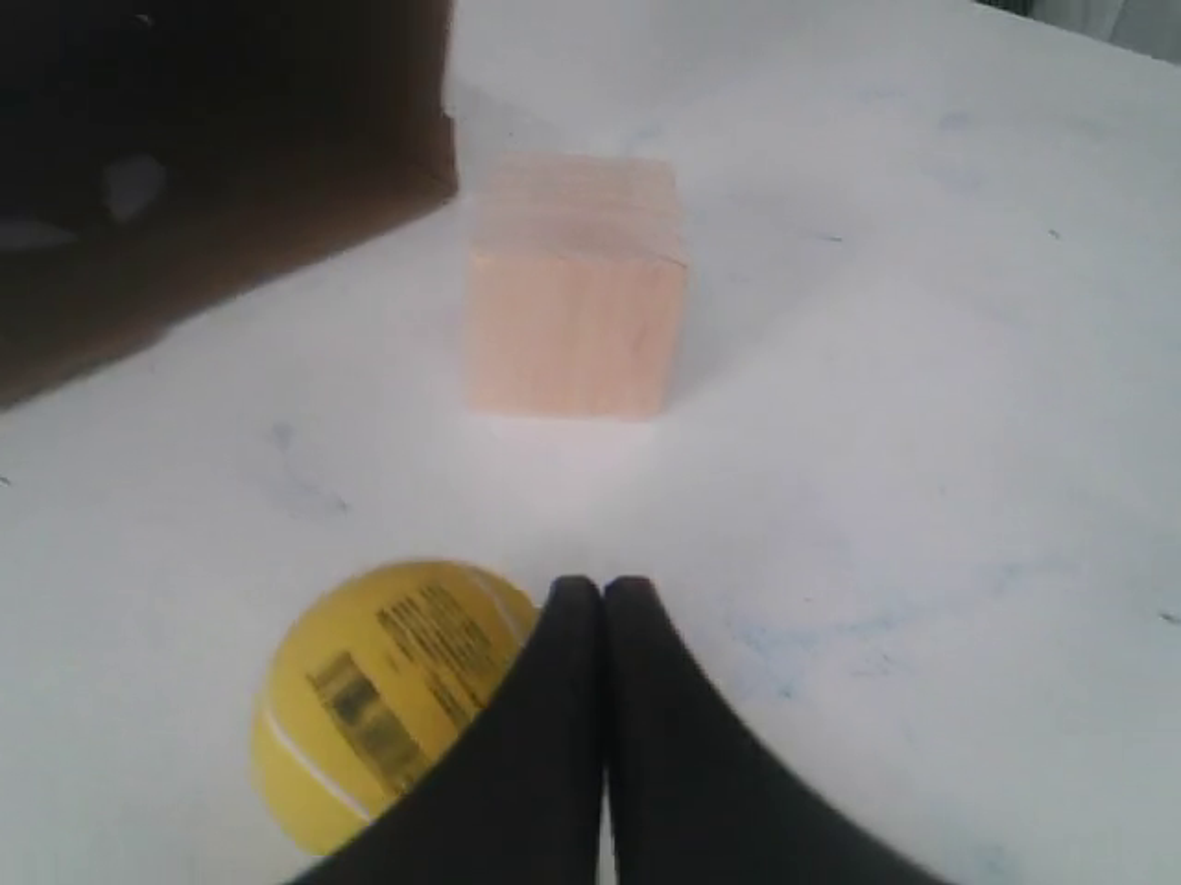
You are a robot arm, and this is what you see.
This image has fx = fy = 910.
Between the cube near (x=580, y=268) and the ball near (x=322, y=745), which is further from where the shot was taken?
Answer:
the cube
Let's figure out how wide the cube near (x=580, y=268) is.
Answer:
0.056 meters
Measure the cube near (x=580, y=268) to the ball near (x=322, y=745), straight line.
Answer:
0.135 meters
